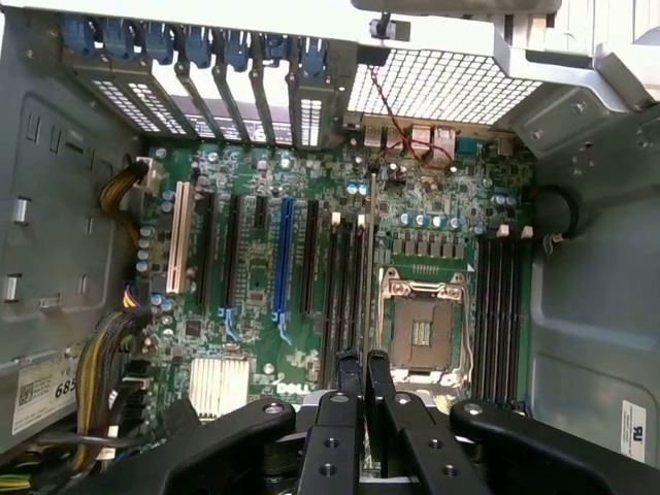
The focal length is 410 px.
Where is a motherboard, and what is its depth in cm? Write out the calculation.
Pixel: (285, 258)
Opposite edges: (130, 282), (479, 269)
Size in the image = sqrt((479 - 130)^2 + (282 - 269)^2) = 349 px
True size: about 27.4 cm
Depth = focal length * true size / size in the image = 410 * 27.4 / 349 = 32.2 cm
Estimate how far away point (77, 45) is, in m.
0.209
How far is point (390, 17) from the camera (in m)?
0.189
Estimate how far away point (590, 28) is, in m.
0.378
